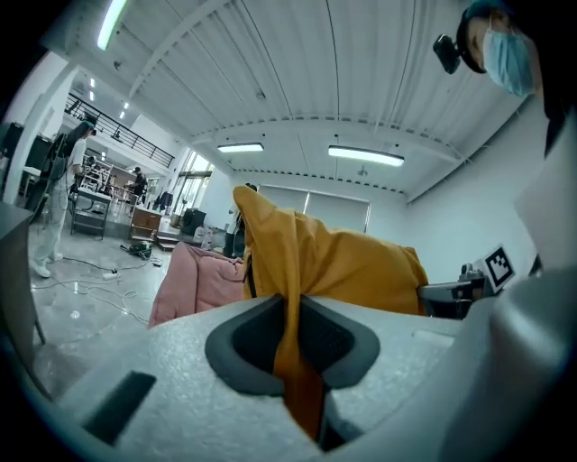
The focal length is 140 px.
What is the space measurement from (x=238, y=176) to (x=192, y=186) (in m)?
2.224

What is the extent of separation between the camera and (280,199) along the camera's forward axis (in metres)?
4.209

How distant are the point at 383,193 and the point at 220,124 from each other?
4.289 m

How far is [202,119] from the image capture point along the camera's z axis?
2.138 metres

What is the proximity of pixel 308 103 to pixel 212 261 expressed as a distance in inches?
88.90

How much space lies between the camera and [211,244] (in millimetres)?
3663

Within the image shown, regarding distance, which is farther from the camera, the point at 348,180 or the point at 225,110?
the point at 348,180

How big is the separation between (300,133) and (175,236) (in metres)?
4.105

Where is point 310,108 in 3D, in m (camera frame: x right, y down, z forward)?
(0.330, -1.762, 1.630)

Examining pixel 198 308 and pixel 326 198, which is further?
pixel 326 198

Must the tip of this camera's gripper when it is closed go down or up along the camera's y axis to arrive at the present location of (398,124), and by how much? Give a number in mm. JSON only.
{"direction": "up", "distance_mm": 1506}

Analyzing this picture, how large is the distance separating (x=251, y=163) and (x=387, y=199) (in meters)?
4.009

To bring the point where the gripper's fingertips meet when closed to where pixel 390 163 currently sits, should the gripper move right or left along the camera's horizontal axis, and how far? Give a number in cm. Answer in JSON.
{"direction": "right", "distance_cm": 160.3}

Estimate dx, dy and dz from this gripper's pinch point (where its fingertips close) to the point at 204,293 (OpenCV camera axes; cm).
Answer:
(-39.1, 25.0, 41.6)

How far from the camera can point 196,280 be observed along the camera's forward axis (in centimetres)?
53.6

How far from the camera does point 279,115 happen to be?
1.876 meters

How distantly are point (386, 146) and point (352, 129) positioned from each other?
0.744 metres

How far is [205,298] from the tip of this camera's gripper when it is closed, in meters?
0.624

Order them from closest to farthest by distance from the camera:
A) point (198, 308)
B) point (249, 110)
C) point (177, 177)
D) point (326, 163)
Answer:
point (198, 308) < point (249, 110) < point (326, 163) < point (177, 177)

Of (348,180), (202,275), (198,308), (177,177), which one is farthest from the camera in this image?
(177,177)

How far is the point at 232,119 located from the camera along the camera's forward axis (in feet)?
6.951

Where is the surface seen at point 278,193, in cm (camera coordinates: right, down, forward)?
(-32.6, -107.8, 426.2)

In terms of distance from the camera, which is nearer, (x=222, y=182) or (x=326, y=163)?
(x=326, y=163)

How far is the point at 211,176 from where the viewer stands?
468.8cm

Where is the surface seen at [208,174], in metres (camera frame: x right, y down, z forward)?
(-3.107, -2.056, 4.679)

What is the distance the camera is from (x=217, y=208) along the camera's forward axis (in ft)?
14.799

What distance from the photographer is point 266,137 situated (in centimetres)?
254.5
